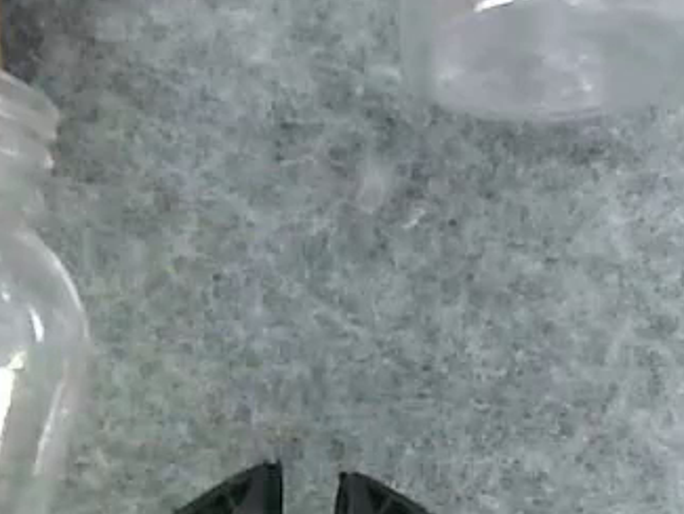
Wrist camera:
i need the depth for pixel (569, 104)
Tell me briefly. 6.1 inches from the camera.
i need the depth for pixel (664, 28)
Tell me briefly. 6.3 inches from the camera.
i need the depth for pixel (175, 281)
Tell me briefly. 5.5 inches from the camera.
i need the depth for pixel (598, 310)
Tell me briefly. 5.9 inches from the camera.
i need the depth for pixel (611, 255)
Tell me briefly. 6.0 inches from the camera.
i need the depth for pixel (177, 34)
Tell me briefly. 5.7 inches from the camera.
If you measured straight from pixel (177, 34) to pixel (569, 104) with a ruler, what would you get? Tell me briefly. 2.4 inches or so.
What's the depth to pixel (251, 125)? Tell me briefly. Depth: 5.7 inches.
